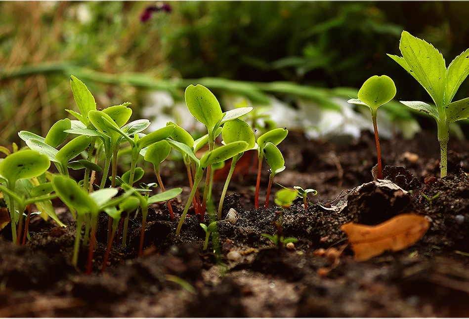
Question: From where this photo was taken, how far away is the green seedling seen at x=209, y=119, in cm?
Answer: 24.1

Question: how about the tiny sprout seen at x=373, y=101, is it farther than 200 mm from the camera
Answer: yes

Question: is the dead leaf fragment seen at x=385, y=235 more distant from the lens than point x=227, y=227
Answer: no

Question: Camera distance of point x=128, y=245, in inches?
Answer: 9.5

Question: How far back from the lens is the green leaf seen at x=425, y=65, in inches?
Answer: 9.4

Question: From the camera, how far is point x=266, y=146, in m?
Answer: 0.253

